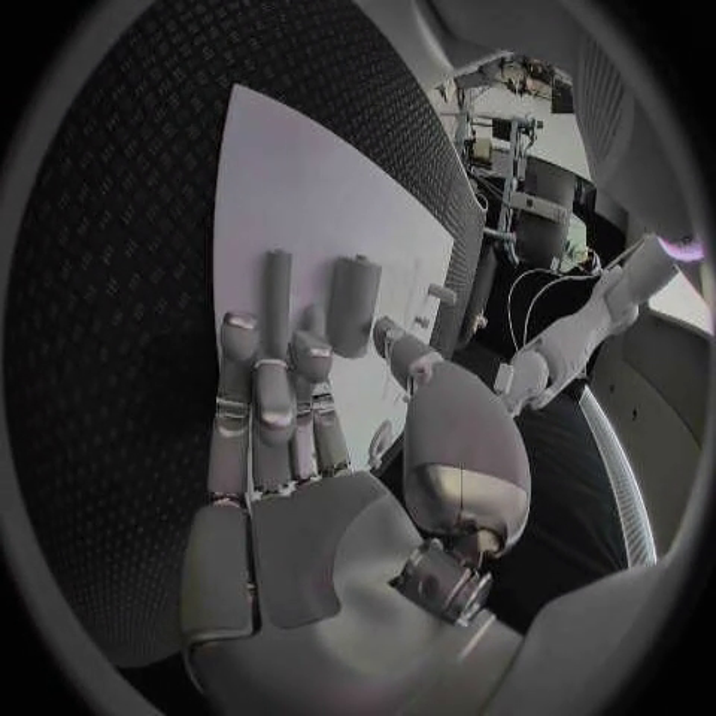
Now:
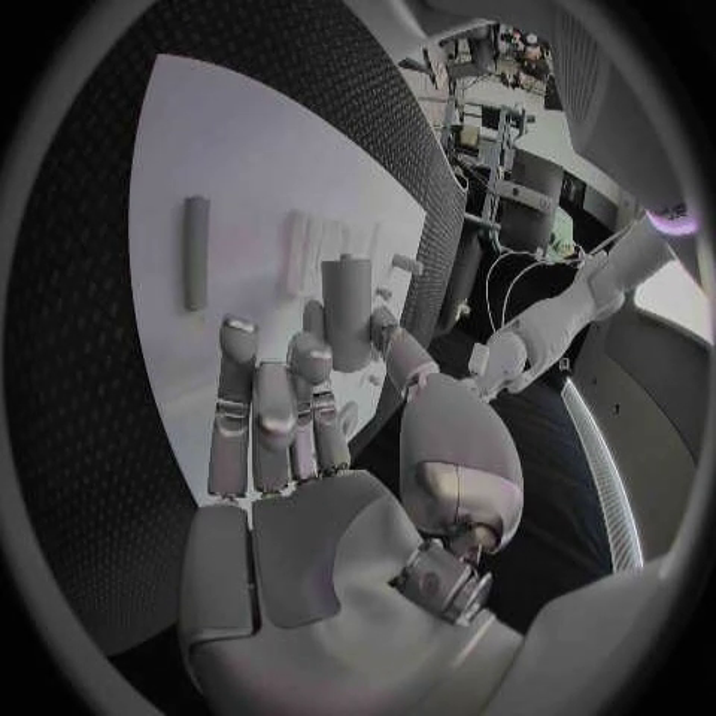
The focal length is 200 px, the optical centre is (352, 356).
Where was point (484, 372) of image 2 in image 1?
[508, 390]
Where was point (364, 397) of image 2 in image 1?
[397, 415]
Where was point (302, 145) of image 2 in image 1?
[360, 189]
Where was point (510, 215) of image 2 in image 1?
[525, 226]
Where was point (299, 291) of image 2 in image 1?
hidden
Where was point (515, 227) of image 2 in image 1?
[530, 237]
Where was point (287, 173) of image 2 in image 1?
[348, 217]
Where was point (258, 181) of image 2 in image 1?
[326, 225]
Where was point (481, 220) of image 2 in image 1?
[496, 232]
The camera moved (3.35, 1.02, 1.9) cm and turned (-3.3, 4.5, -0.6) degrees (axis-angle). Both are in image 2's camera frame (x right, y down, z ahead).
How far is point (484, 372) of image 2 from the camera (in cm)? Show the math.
Same point in image 1: (508, 390)
Lens distortion: too large to triangulate
Depth ≈ 34.5 cm
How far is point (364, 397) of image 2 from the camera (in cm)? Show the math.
Same point in image 1: (397, 415)
Lens distortion: too large to triangulate
Depth ≈ 38.4 cm
